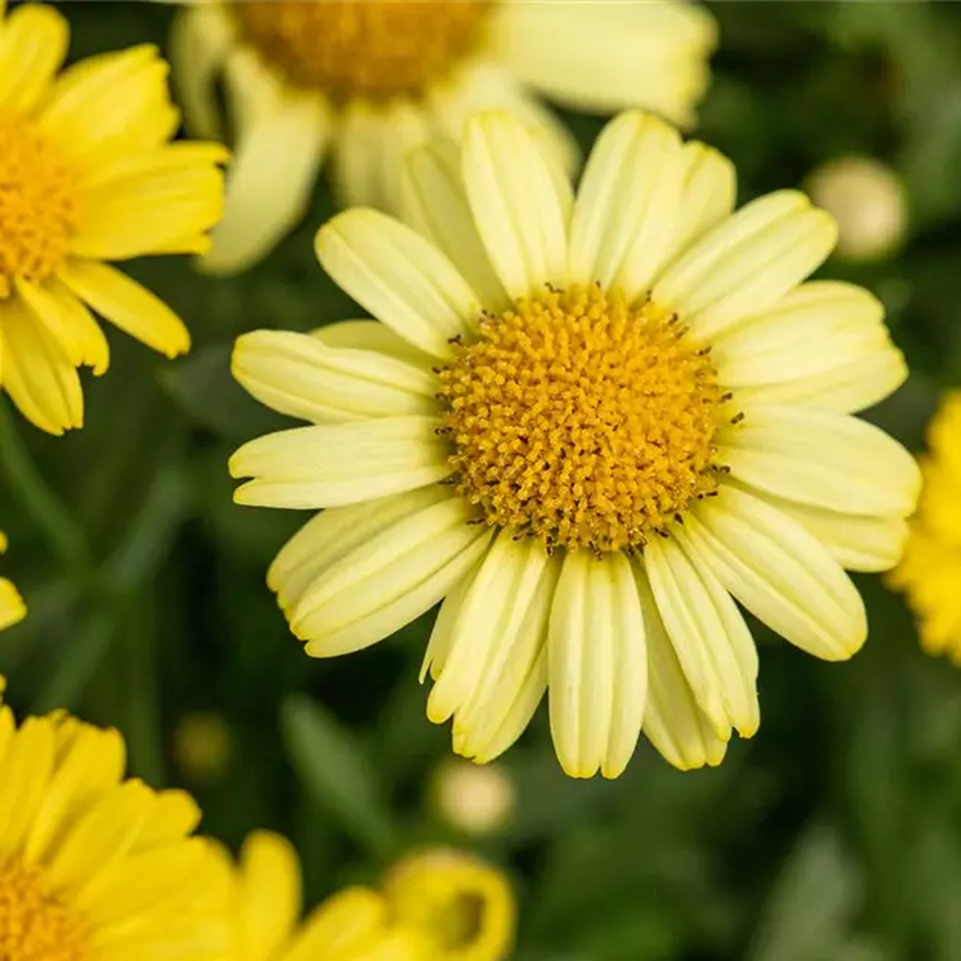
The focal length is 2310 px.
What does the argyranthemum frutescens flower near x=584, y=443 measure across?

roughly 5.1 cm

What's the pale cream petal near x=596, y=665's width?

Close to 0.7 cm.

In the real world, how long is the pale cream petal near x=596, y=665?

Best guess, 1.6 cm.

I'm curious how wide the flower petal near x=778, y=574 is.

roughly 0.7 cm

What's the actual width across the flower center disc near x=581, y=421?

I'd say 2.0 cm.

